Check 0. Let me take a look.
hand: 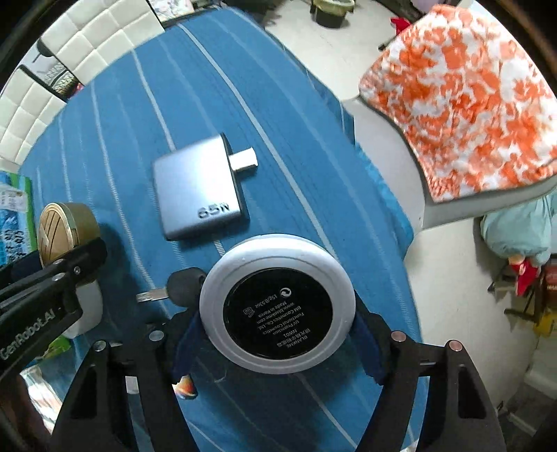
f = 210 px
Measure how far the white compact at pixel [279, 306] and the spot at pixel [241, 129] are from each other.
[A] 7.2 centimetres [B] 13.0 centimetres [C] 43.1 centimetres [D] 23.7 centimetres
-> B
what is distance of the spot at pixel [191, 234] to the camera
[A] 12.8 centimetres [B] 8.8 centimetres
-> A
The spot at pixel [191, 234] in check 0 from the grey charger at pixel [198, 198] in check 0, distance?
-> 2.4 centimetres
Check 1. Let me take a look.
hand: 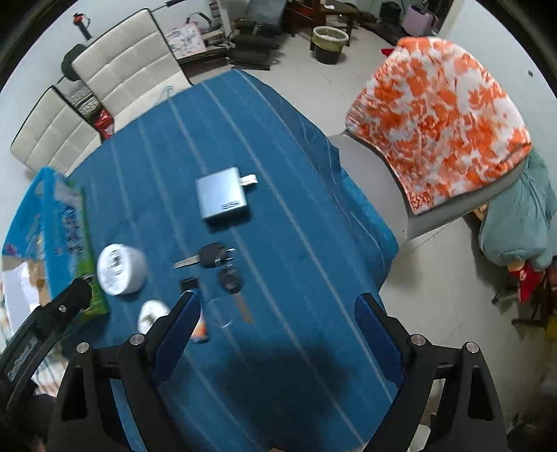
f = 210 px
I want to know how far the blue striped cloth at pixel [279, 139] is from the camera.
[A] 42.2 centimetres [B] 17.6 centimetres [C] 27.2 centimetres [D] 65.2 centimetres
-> C
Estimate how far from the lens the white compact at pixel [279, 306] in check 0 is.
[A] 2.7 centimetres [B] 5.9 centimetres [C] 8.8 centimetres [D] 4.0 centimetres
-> C
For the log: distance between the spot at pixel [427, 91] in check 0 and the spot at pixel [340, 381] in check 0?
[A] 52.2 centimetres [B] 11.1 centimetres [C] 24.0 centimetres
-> A
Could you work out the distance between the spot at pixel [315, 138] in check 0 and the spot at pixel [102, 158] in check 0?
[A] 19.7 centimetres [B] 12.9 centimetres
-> A
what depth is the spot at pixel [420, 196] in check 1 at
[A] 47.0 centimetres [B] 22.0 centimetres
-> A
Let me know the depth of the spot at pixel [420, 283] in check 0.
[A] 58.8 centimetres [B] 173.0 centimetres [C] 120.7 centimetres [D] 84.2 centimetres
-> D
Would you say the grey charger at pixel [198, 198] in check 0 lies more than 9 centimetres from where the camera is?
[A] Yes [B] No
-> A
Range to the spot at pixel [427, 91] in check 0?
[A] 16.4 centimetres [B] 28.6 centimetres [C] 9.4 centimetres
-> B
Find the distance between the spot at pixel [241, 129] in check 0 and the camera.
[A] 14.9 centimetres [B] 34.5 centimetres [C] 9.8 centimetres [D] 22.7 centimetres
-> A
